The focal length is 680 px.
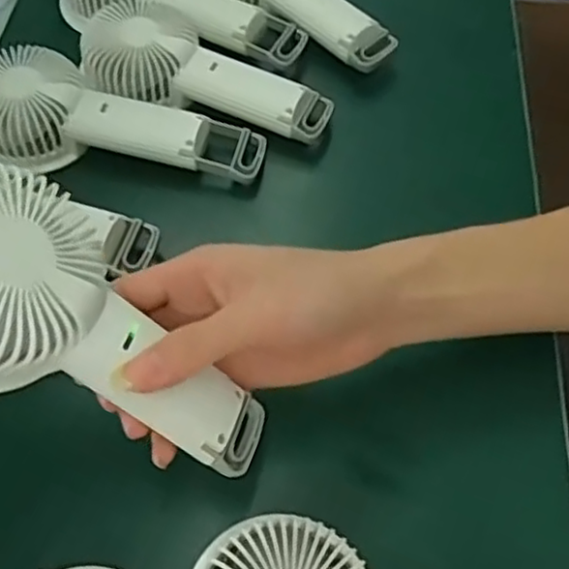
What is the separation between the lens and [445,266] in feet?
1.12

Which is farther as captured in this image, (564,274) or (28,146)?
(28,146)

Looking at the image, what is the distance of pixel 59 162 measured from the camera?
45.3 cm

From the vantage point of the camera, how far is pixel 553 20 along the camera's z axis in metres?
0.85

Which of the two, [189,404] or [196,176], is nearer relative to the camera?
[189,404]

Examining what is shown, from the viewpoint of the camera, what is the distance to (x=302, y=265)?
0.31 metres

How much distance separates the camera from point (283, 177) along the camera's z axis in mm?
464

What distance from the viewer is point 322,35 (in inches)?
20.03

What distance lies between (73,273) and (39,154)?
0.675 feet

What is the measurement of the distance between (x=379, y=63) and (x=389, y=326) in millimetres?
246

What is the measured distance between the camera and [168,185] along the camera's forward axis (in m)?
0.46

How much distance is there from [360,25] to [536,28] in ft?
1.51

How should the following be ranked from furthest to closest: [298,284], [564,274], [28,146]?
[28,146] → [564,274] → [298,284]

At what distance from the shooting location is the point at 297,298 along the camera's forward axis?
0.29 meters

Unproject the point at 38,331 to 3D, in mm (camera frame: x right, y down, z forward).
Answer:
(-95, 18, 261)

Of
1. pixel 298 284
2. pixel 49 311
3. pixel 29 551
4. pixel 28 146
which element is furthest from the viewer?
pixel 29 551

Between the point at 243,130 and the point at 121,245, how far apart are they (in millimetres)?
116

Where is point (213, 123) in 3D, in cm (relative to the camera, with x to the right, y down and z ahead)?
(-4.8, -10.8, 45.5)

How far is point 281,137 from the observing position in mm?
470

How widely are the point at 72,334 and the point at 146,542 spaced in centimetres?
30.6

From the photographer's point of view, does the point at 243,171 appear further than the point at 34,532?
No

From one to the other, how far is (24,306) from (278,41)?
325mm

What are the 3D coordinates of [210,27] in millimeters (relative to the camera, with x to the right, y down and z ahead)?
(-54, -187, 492)
